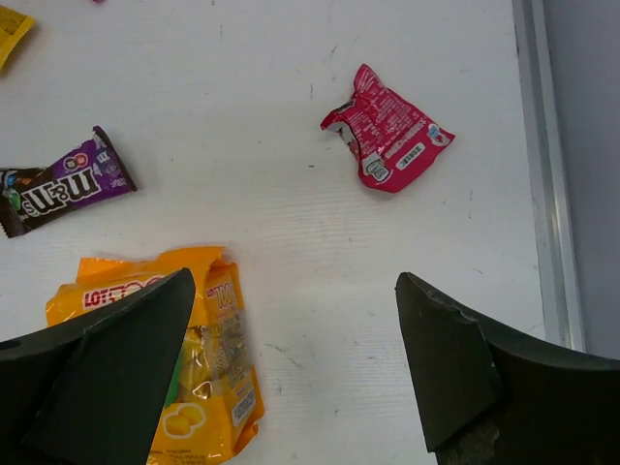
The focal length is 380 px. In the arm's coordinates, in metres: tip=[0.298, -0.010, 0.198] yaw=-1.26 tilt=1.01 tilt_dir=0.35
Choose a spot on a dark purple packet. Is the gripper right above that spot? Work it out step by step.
Dark purple packet: pixel (91, 174)
Where the gripper would land: (313, 282)
Error right in the image ≈ -0.192 m
Error up in the image ≈ 0.090 m
Image right, in the arm's axes = (cos(yaw), sin(yaw)) = (cos(-1.26), sin(-1.26)) = (0.306, -0.952)
Image up, in the arm's axes = (-sin(yaw), cos(yaw)) = (0.952, 0.306)
Move = error right × image right + error up × image up = -0.192 × (0.306, -0.952) + 0.090 × (0.952, 0.306) = (0.027, 0.210) m
Goal = tip + move = (0.298, -0.010) + (0.027, 0.210) = (0.325, 0.200) m
Length of the move = √(0.027² + 0.210²) = 0.212 m
Lined up (within 0.02 m)? 0.212 ≥ 0.02, so no
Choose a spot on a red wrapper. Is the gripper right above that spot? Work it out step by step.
Red wrapper: pixel (394, 140)
Where the gripper would land: (313, 282)
Error right in the image ≈ 0.069 m
Error up in the image ≈ 0.122 m
Image right, in the arm's axes = (cos(yaw), sin(yaw)) = (cos(-1.26), sin(-1.26)) = (0.306, -0.952)
Image up, in the arm's axes = (-sin(yaw), cos(yaw)) = (0.952, 0.306)
Move = error right × image right + error up × image up = 0.069 × (0.306, -0.952) + 0.122 × (0.952, 0.306) = (0.137, -0.028) m
Goal = tip + move = (0.298, -0.010) + (0.137, -0.028) = (0.435, -0.038) m
Length of the move = √(0.137² + (-0.028)²) = 0.140 m
Lined up (within 0.02 m)? 0.140 ≥ 0.02, so no
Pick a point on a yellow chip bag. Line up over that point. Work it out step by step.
Yellow chip bag: pixel (214, 407)
Where the gripper would land: (313, 282)
Error right in the image ≈ -0.064 m
Error up in the image ≈ -0.085 m
Image right, in the arm's axes = (cos(yaw), sin(yaw)) = (cos(-1.26), sin(-1.26)) = (0.306, -0.952)
Image up, in the arm's axes = (-sin(yaw), cos(yaw)) = (0.952, 0.306)
Move = error right × image right + error up × image up = -0.064 × (0.306, -0.952) + (-0.085) × (0.952, 0.306) = (-0.101, 0.035) m
Goal = tip + move = (0.298, -0.010) + (-0.101, 0.035) = (0.197, 0.025) m
Length of the move = √((-0.101)² + 0.035²) = 0.107 m
Lined up to begin with (within 0.02 m)? 0.107 ≥ 0.02, so no
